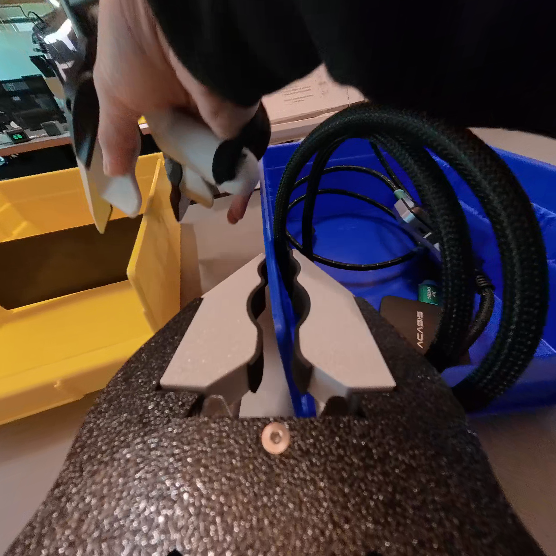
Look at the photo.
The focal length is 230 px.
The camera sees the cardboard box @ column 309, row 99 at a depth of 38 centimetres.
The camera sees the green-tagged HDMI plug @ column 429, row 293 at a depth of 20 centimetres.
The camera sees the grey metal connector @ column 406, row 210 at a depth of 21 centimetres.
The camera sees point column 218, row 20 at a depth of 7 centimetres.
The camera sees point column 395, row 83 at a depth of 6 centimetres.
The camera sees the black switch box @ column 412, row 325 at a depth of 18 centimetres.
